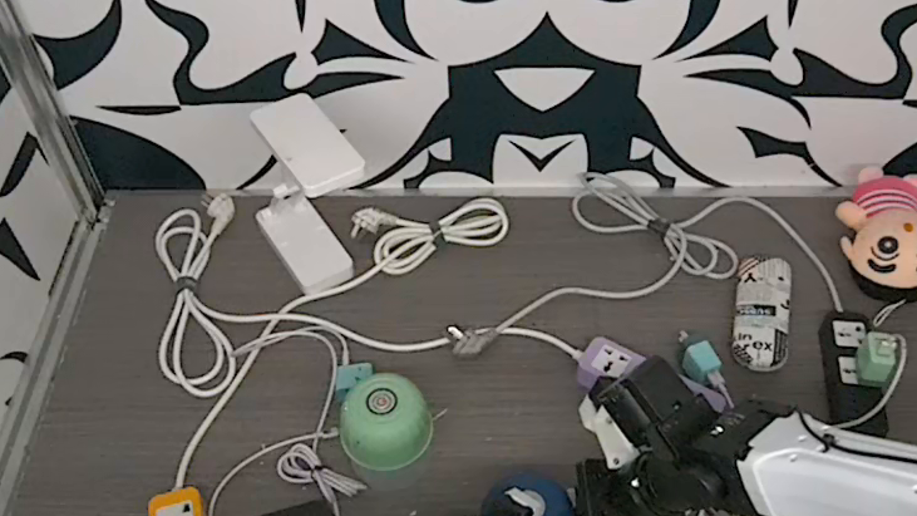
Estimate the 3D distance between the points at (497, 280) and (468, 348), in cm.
12.3
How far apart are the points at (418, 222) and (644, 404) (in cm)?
49.7
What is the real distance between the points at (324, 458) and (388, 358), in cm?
14.2
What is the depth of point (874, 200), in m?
1.136
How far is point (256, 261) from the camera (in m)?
1.152
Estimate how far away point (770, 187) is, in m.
1.265
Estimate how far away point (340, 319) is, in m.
1.090
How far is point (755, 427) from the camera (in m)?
0.661
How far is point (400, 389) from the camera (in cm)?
90.7
